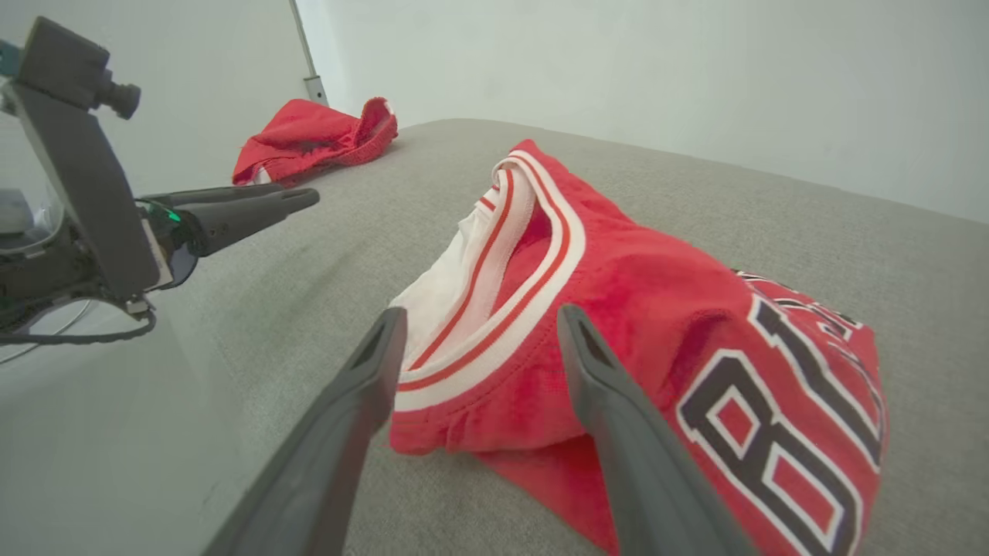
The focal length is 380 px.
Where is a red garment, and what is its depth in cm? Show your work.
Position in the image: (314, 137)
Edges: (238, 160), (391, 111)
Apparent span = sqrt((391 - 238)^2 + (160 - 111)^2) = 161 px
Real span ≈ 17.7 cm
Distance = focal length * real span / apparent span = 380 * 17.7 / 161 = 41.8 cm
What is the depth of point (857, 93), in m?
0.411
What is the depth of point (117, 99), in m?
0.179
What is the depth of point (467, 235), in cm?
22.7
